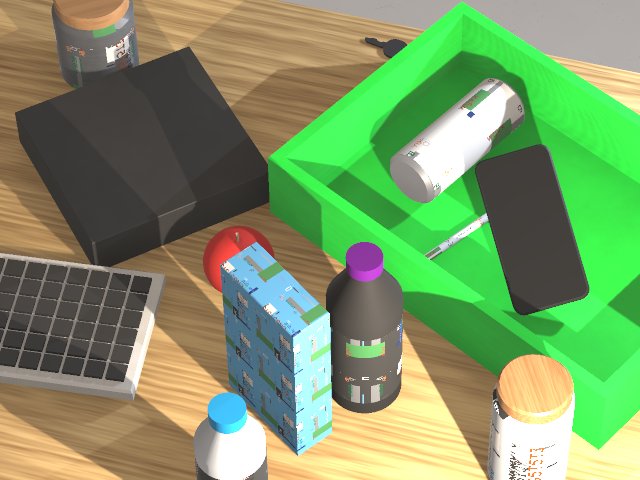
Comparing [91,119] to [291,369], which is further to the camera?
[91,119]

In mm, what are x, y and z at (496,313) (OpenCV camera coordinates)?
(147, 61, 1942)

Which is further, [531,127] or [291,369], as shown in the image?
[531,127]

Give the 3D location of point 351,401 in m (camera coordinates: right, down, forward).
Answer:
(0.026, 0.136, 1.962)

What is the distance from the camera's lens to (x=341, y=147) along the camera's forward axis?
2.123 m

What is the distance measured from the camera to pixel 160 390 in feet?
6.528

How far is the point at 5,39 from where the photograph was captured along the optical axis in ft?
7.384

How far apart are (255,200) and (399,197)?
5.14 inches

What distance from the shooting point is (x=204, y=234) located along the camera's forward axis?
6.877 feet

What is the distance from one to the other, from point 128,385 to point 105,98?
12.03 inches

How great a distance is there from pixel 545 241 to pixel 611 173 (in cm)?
13.8

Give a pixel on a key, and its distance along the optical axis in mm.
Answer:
[388, 46], 2233 mm

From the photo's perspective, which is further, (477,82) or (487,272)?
(477,82)

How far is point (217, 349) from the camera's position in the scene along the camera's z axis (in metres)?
2.016

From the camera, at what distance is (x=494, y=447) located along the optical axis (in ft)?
6.167

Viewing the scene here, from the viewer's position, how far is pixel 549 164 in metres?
2.037

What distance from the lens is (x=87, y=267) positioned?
6.747ft

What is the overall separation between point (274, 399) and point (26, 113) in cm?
39.9
